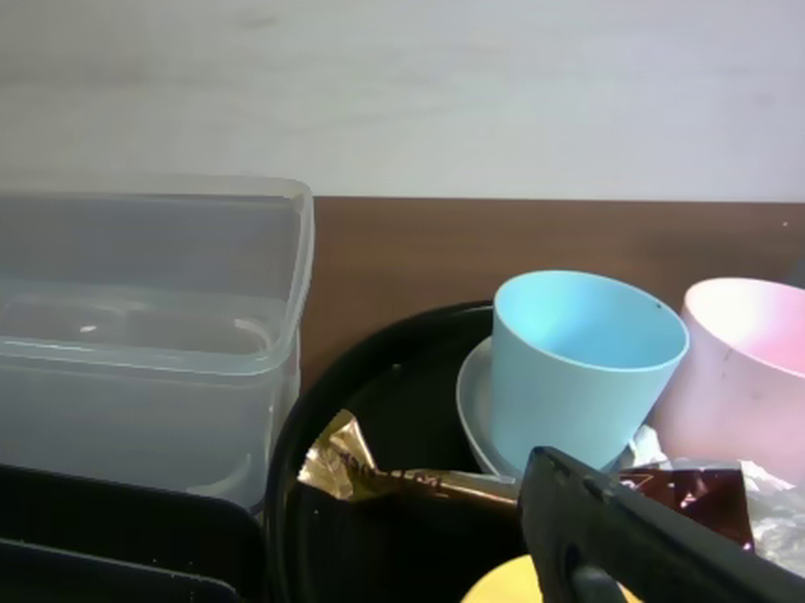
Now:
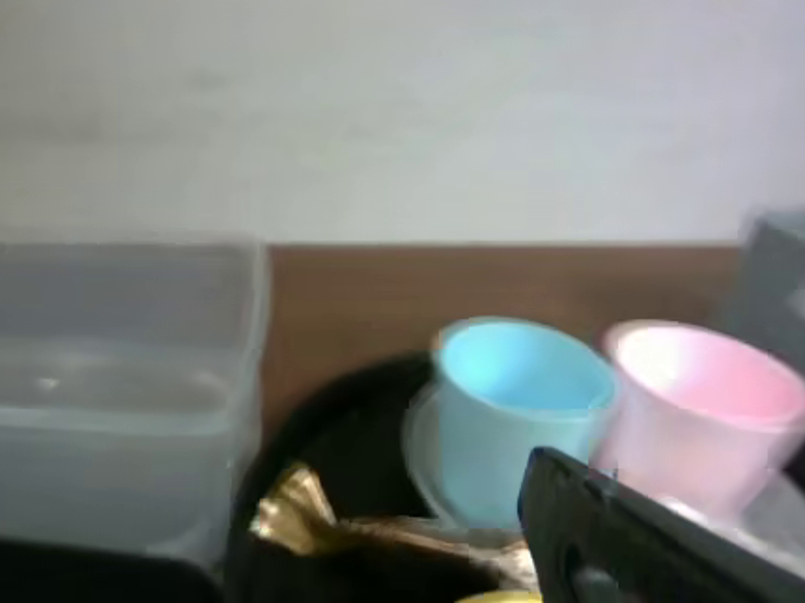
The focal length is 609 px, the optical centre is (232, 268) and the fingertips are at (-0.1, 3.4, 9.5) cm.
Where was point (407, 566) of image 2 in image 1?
[452, 512]
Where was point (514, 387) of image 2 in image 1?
[574, 337]
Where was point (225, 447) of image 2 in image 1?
[266, 390]
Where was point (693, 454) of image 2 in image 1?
[767, 411]
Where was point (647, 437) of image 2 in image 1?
[717, 392]
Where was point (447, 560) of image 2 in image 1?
[494, 511]
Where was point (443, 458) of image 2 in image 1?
[494, 410]
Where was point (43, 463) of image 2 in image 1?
[88, 400]
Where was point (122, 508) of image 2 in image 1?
[163, 448]
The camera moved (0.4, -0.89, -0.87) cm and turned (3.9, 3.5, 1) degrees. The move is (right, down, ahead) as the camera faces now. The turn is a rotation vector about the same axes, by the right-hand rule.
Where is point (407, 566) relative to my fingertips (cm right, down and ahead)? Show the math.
Match in image 1: (452, 512)
Lens distortion: small, but the point shifts too little to triangulate reliably
Estimated depth: about 28.8 cm
Right of the camera: about 8.4 cm
Down from the camera: about 14.2 cm
Offset = (right, down, depth) - fingertips = (8.4, 14.2, 28.8) - (-0.1, 3.4, 9.5) = (8.5, 10.8, 19.3) cm
Is that point where the fingertips would close? no
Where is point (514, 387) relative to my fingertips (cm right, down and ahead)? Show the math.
Match in image 1: (574, 337)
Lens distortion: small, but the point shifts too little to triangulate reliably
Estimated depth: about 30.7 cm
Right of the camera = (x - centre x) * depth / focal length = (514 - 232) * 30.7 / 609 = 14.2 cm
Down from the camera = (y - centre y) * depth / focal length = (387 - 268) * 30.7 / 609 = 6.0 cm
Offset = (right, down, depth) - fingertips = (14.2, 6.0, 30.7) - (-0.1, 3.4, 9.5) = (14.3, 2.6, 21.2) cm
Is that point where the fingertips would close? no
